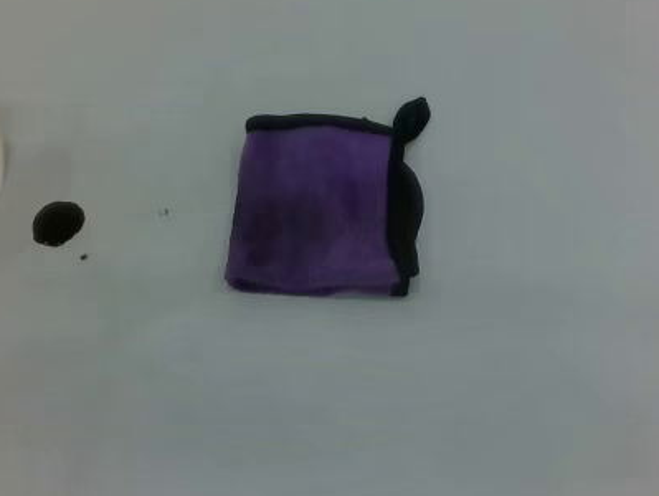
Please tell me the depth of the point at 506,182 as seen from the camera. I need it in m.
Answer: I'd say 0.60 m.
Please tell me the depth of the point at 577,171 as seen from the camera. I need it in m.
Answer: I'd say 0.61 m.
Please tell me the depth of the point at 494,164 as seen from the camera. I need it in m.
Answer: I'd say 0.61 m.
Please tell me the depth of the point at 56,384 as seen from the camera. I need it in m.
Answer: I'd say 0.54 m.
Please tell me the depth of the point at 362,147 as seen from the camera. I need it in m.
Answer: I'd say 0.61 m.
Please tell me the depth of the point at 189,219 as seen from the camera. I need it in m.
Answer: I'd say 0.60 m.
